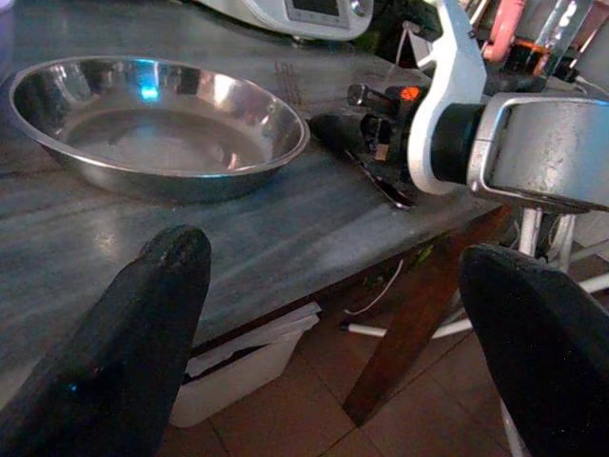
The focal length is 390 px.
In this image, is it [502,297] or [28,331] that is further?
[28,331]

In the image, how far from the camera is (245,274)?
17.4 cm

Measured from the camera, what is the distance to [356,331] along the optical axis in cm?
107.1

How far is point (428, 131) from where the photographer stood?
217mm

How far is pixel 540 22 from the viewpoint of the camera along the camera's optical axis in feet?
2.710

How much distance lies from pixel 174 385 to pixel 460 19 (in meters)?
0.238

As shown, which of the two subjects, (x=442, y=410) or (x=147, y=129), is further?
(x=442, y=410)

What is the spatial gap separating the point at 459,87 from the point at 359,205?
0.089 m

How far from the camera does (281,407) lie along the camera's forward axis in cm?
87.9

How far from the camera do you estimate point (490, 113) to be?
0.195 meters

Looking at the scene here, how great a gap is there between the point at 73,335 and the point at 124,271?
0.055 feet

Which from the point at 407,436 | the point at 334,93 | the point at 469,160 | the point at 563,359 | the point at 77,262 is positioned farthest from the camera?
the point at 407,436

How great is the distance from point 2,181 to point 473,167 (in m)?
0.230

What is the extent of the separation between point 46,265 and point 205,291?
0.090 metres

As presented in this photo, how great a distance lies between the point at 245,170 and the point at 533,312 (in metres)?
0.142

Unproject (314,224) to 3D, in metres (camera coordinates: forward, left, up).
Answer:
(0.217, -0.004, 0.003)

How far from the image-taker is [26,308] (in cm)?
13.4

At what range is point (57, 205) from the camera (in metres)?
0.178

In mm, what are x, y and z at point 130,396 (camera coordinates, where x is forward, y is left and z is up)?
(61, 28, -26)

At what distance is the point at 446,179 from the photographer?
226 millimetres

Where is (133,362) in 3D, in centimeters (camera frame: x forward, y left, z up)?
(6.1, 2.7, -2.1)

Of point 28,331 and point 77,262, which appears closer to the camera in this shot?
point 28,331

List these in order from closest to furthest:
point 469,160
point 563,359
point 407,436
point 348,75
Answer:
point 563,359 < point 469,160 < point 348,75 < point 407,436
